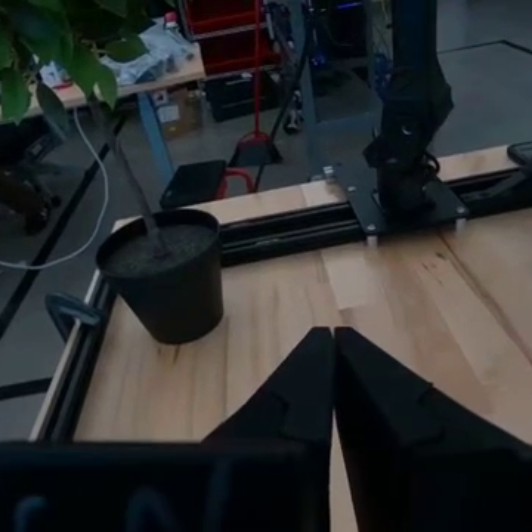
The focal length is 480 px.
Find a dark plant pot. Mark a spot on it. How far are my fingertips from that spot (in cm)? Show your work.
Where the fingertips would meet: at (341, 354), depth ≈ 11.0 cm
Dark plant pot: at (170, 290), depth ≈ 43.0 cm
Ahead = object depth - fingertip depth = 43.0 - 11.0 = 32.0 cm
Right of the fingertips ≈ -12.4 cm
Down from the fingertips ≈ -0.1 cm
Straight-line distance = √(ahead² + right² + down²) = √(32.0² + (-12.4)² + (-0.1)²) = 34.3 cm
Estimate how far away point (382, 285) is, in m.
0.51
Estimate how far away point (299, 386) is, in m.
0.07
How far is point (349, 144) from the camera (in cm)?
285.3
